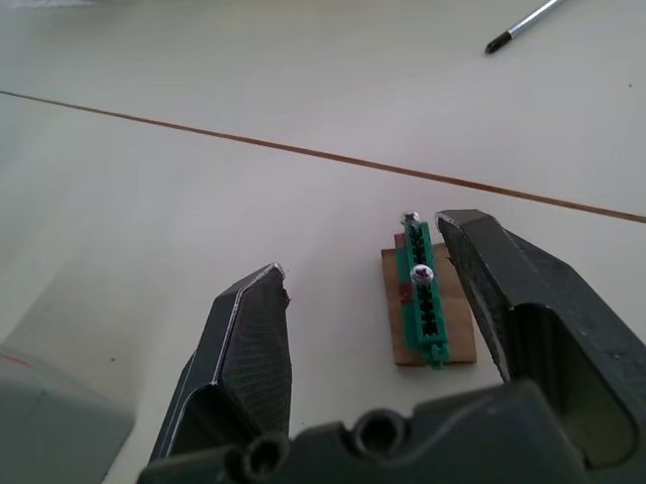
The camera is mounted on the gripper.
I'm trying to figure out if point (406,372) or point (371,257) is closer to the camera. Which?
point (406,372)
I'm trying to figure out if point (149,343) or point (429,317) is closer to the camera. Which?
point (429,317)
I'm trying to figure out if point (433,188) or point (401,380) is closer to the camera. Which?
point (401,380)
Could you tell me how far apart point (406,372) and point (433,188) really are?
74 millimeters
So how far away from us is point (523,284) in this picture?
64 millimeters
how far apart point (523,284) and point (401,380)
58 millimeters
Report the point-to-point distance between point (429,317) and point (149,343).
100 millimeters
